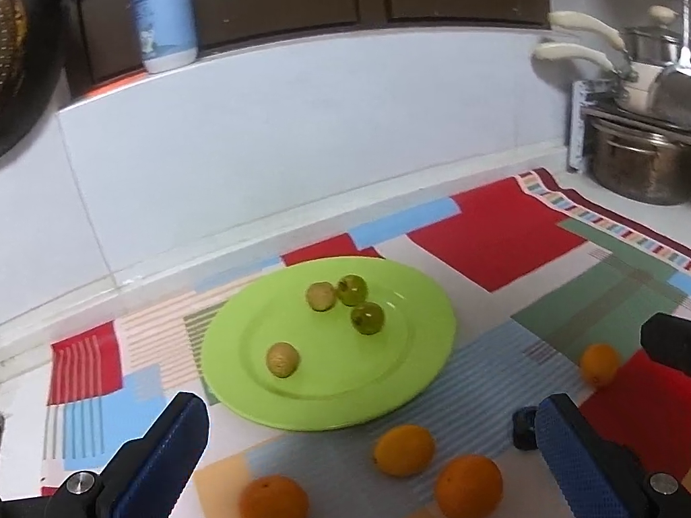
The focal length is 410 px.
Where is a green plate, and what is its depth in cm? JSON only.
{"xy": [351, 378], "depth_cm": 31.4}
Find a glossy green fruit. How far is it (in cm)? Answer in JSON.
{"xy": [367, 317], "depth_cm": 34.3}
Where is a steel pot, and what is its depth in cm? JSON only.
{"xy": [644, 165], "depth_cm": 50.9}
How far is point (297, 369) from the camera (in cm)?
32.7
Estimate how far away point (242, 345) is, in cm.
34.7
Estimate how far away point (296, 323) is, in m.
0.376
